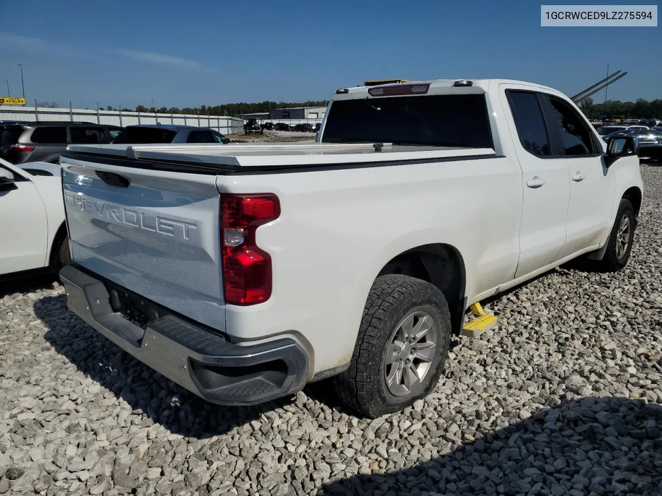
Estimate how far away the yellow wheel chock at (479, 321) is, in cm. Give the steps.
Edge pixels: (483, 309), (462, 334)
Physical size ≈ 24.5 cm
Size in pixels = √((483 - 462)² + (334 - 309)²) = 33 px
Focal length ≈ 520 px
Distance from the camera = focal length × physical size / size in pixels = 520 × 24.5 / 33 = 386.1 cm
